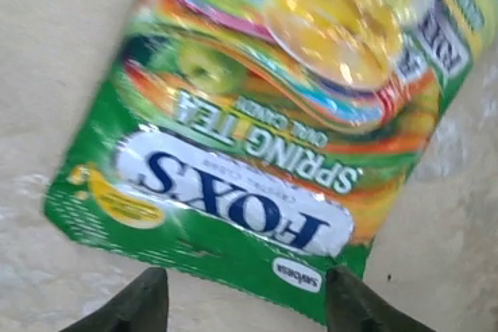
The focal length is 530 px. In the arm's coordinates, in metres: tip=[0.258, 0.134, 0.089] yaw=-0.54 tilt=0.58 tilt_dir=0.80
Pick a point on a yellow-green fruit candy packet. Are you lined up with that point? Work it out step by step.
Yellow-green fruit candy packet: at (309, 24)
Where the gripper would land: (225, 210)
Offset right in the image ≈ 0.028 m
Offset up in the image ≈ 0.067 m
Image right, in the arm's axes = (cos(yaw), sin(yaw)) = (cos(-0.54), sin(-0.54)) = (0.858, -0.514)
Image up, in the arm's axes = (-sin(yaw), cos(yaw)) = (0.514, 0.858)
Move = offset right × image right + offset up × image up = 0.028 × (0.858, -0.514) + 0.067 × (0.514, 0.858) = (0.058, 0.043) m
Target = tip + move = (0.258, 0.134) + (0.058, 0.043) = (0.316, 0.177) m
Distance to move = √(0.058² + 0.043²) = 0.072 m
Lined up (within 0.02 m)? 0.072 ≥ 0.02, so no
